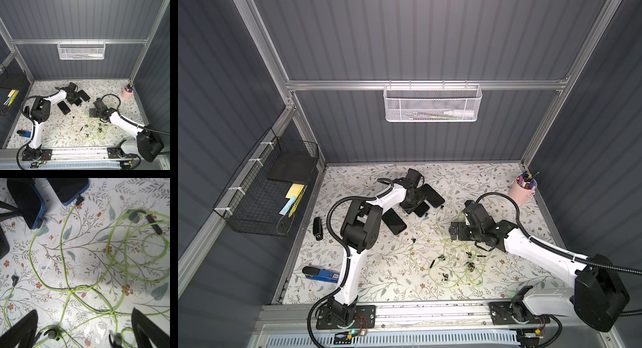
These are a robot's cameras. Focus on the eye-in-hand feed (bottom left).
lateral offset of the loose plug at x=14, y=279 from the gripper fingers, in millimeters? Lining my fingers up with the loose plug at x=14, y=279 takes a sideways move of 165 millimeters left.
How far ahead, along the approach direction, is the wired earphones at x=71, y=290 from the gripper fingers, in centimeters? Along the gripper's pointing direction, the wired earphones at x=71, y=290 lies ahead of the fingertips by 8.1 centimeters.
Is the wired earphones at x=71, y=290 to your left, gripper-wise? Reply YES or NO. YES
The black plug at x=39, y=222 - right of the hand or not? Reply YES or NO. NO
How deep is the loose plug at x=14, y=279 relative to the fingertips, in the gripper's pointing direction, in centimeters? The approach depth from the fingertips to the loose plug at x=14, y=279 is about 11.3 centimeters.
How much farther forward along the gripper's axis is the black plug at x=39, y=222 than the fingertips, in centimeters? Depth-wise, along the approach, the black plug at x=39, y=222 lies in front of the fingers by 15.0 centimeters.
